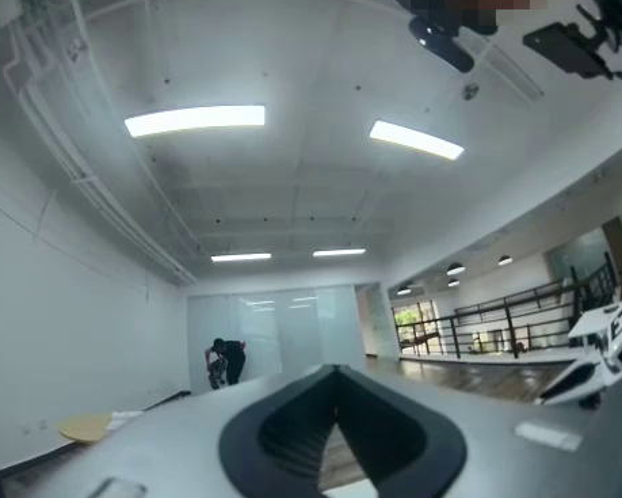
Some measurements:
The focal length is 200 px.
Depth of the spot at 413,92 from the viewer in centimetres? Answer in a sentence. The camera depth at the spot at 413,92 is 198 cm.
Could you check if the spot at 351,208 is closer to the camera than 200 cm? no
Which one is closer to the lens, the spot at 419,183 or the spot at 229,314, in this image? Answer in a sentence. Comparing the spot at 419,183 with the spot at 229,314, the nearer to the camera is the spot at 419,183.
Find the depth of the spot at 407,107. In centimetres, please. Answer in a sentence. The z-distance from the camera to the spot at 407,107 is 219 cm.
